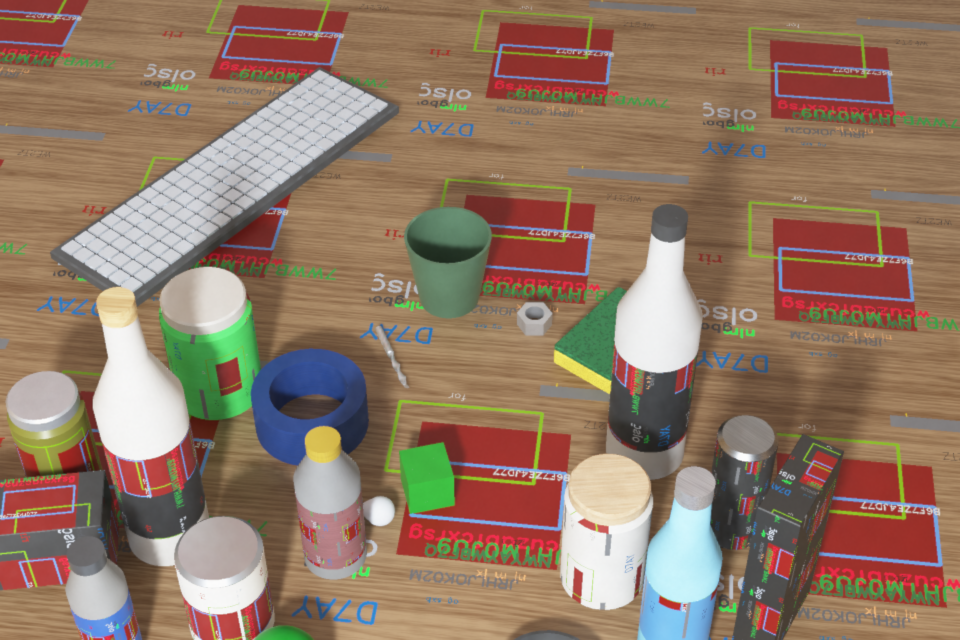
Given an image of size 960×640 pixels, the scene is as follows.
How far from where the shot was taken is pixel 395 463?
1.517 m

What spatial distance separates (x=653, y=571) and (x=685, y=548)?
42 millimetres

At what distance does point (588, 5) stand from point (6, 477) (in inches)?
39.26

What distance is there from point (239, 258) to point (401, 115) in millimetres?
306

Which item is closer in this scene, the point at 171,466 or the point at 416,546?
the point at 171,466

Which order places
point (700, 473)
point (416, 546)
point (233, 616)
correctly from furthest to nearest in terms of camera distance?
point (416, 546), point (233, 616), point (700, 473)

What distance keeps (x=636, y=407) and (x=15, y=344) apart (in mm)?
658

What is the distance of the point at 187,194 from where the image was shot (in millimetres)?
1775

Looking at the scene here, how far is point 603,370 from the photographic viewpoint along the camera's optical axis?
1.568m

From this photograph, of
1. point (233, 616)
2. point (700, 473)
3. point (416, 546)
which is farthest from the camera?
point (416, 546)

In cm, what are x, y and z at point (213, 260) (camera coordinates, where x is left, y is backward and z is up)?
(29.2, -172.2, 6.5)

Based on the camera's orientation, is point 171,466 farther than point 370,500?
No

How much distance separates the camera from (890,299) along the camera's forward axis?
5.497 feet

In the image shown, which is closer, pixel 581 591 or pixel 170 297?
pixel 581 591

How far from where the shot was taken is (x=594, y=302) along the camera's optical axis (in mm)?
1674

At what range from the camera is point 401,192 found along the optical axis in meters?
1.803

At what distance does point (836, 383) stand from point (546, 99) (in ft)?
1.807

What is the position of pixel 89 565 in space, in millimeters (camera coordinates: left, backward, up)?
(310, -1250, -195)

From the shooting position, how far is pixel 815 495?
48.78 inches

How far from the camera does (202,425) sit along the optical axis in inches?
61.12

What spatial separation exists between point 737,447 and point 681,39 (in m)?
0.812

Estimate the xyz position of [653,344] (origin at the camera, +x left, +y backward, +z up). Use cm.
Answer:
(-15.1, -137.2, -2.1)

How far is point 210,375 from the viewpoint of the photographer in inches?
59.23
